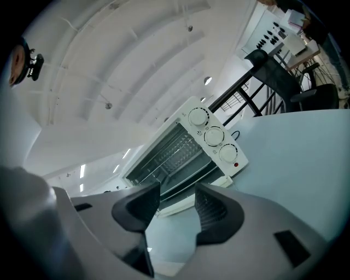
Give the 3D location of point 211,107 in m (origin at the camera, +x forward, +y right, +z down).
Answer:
(0.737, 0.337, -0.342)

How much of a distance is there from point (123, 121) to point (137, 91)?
1578 mm

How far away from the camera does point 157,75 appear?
282.3 centimetres

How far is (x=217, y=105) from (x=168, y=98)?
13.911 feet

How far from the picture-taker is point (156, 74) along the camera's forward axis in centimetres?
277.2

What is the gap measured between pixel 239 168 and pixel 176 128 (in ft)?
0.733

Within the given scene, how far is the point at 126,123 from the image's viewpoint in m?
3.744

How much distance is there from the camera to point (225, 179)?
8.48 inches

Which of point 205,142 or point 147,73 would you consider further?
point 147,73

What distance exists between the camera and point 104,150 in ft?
6.953

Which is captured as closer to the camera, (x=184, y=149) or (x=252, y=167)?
(x=252, y=167)

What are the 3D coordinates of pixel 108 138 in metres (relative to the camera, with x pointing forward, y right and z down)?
(2.476, -2.448, -0.160)

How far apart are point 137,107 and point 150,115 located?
1023 millimetres

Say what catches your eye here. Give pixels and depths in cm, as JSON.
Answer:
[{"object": "rack", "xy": [175, 153], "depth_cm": 50.7}]

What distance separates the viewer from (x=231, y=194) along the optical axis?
0.063 m

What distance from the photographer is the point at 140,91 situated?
2.986m

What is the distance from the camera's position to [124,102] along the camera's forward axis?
2.832m

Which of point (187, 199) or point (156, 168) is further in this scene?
point (156, 168)
